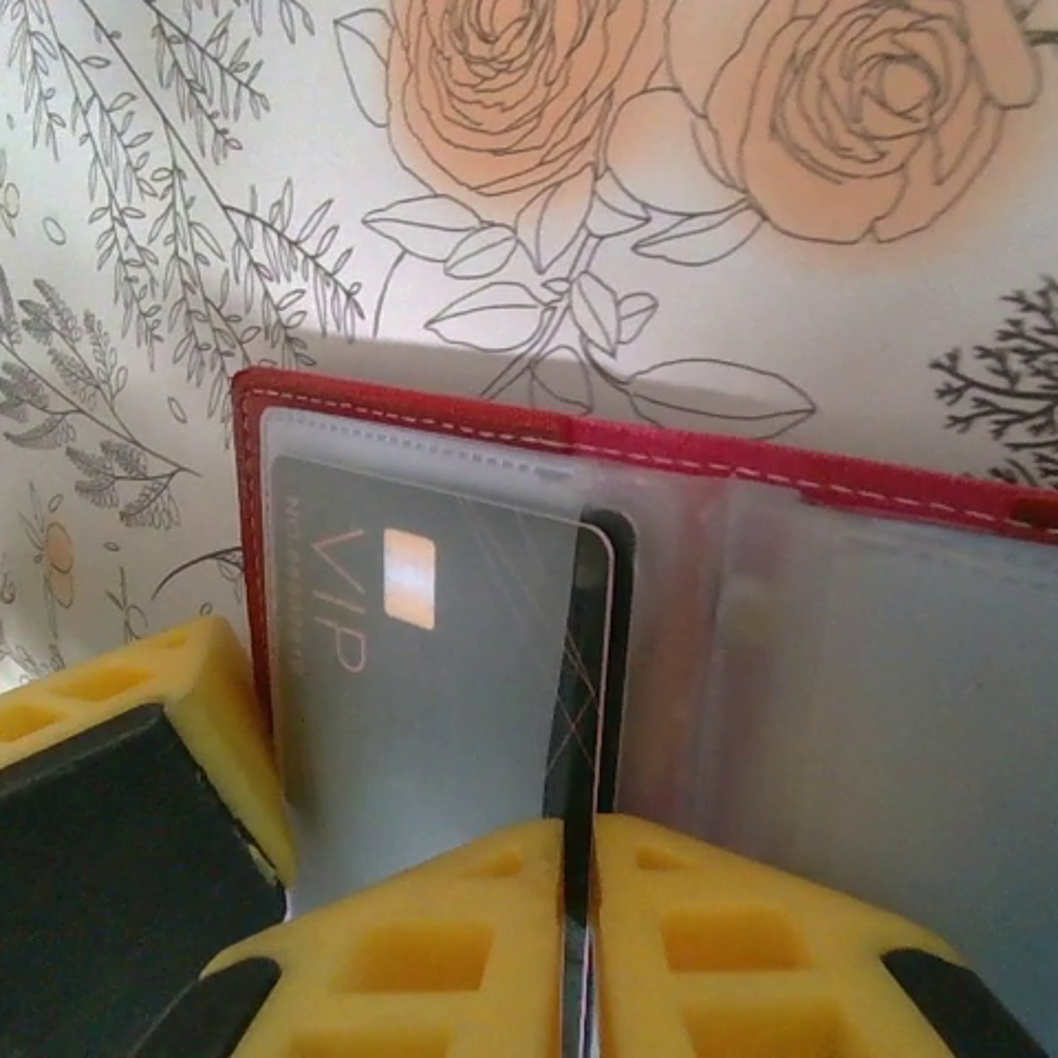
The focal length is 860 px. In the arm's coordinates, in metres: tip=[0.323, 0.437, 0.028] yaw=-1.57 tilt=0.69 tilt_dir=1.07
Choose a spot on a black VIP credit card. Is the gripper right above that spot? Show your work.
Black VIP credit card: at (450, 629)
Going straight down, the gripper lands at: (619, 825)
Error right in the image ≈ -0.024 m
Error up in the image ≈ 0.021 m
Image right, in the arm's axes = (cos(yaw), sin(yaw)) = (cos(-1.57), sin(-1.57)) = (0.001, -1.000)
Image up, in the arm's axes = (-sin(yaw), cos(yaw)) = (1.000, 0.001)
Move = error right × image right + error up × image up = -0.024 × (0.001, -1.000) + 0.021 × (1.000, 0.001) = (0.021, 0.024) m
New position = tip + move = (0.323, 0.437) + (0.021, 0.024) = (0.344, 0.461) m
Length of the move = √(0.021² + 0.024²) = 0.032 m
Lined up (within 0.02 m)? 0.032 ≥ 0.02, so no
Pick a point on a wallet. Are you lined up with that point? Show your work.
Wallet: at (964, 704)
Going straight down, the gripper lands at: (619, 825)
Error right in the image ≈ 0.036 m
Error up in the image ≈ 0.021 m
Image right, in the arm's axes = (cos(yaw), sin(yaw)) = (cos(-1.57), sin(-1.57)) = (0.001, -1.000)
Image up, in the arm's axes = (-sin(yaw), cos(yaw)) = (1.000, 0.001)
Move = error right × image right + error up × image up = 0.036 × (0.001, -1.000) + 0.021 × (1.000, 0.001) = (0.021, -0.036) m
New position = tip + move = (0.323, 0.437) + (0.021, -0.036) = (0.344, 0.401) m
Length of the move = √(0.021² + (-0.036)²) = 0.042 m
Lined up (within 0.02 m)? 0.042 ≥ 0.02, so no
